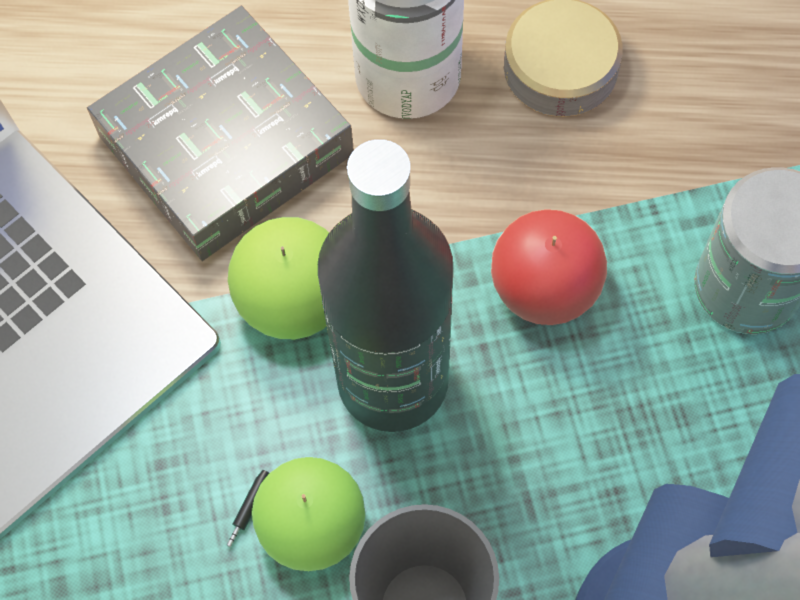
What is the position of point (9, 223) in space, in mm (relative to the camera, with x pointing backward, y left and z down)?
(-980, 276, -54)

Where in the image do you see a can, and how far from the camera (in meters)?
(754,254), 0.853 meters

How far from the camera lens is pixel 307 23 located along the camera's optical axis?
1.055 metres

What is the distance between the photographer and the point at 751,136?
1011mm

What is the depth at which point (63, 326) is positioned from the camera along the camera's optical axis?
948mm

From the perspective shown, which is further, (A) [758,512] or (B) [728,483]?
(B) [728,483]

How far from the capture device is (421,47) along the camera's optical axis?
0.931 m

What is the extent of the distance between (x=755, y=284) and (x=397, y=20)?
28.5 cm

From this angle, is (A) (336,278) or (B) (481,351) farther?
(B) (481,351)

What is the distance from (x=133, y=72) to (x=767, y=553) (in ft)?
2.017

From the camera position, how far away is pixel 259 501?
85.7 centimetres

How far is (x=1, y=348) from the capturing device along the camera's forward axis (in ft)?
3.090

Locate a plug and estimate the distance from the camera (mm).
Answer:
[247,507], 900 mm

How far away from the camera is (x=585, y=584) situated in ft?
2.798

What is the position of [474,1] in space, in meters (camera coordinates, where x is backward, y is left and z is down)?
(-1.060, -0.057, -0.228)

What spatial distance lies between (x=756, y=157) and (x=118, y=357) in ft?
1.560

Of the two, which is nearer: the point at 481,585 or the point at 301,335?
the point at 481,585

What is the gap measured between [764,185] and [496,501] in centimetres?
26.6

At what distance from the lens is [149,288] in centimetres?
95.8
